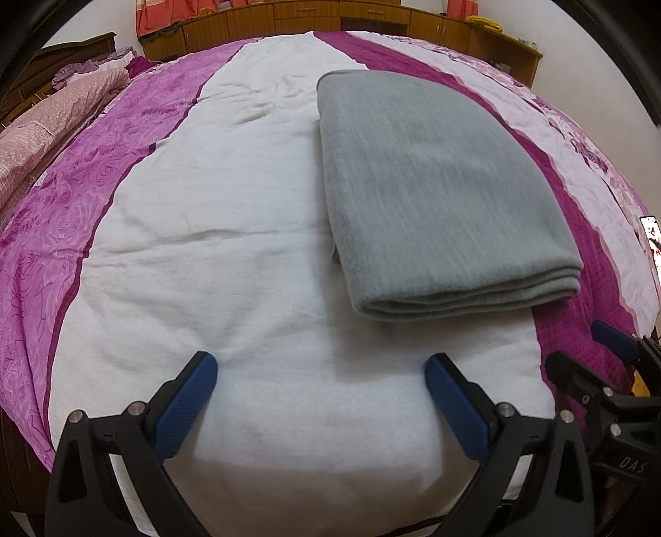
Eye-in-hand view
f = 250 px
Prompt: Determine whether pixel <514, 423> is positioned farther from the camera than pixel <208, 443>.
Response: No.

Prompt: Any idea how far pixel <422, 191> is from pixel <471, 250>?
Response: 3.2 centimeters.

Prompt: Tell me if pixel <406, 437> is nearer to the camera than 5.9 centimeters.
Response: No.

